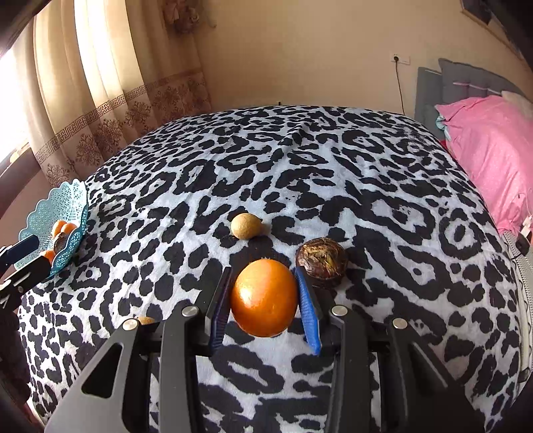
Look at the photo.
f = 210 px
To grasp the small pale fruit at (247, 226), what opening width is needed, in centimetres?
My estimate is 2.9 cm.
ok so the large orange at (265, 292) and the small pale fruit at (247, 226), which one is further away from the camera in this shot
The small pale fruit is farther.
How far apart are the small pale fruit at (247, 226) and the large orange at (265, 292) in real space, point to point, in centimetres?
9.6 cm
